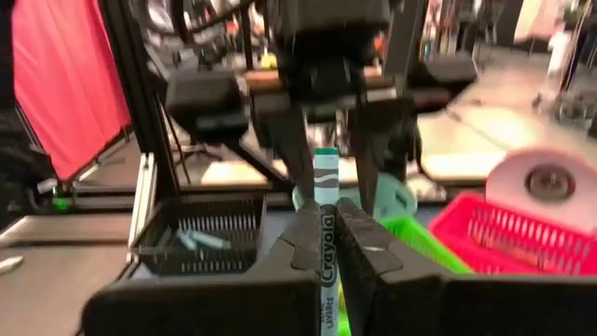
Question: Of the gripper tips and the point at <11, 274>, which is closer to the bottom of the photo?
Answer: The point at <11, 274>.

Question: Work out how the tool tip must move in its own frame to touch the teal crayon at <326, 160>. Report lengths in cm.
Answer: 0.0 cm to the left, then 2.0 cm up, then 0.5 cm forward.

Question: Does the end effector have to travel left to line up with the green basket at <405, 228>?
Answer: No.

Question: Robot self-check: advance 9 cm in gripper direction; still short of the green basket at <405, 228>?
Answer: Yes.

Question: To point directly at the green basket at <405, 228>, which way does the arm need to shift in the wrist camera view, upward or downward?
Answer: Down.

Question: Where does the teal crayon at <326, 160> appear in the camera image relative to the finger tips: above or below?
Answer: Above.

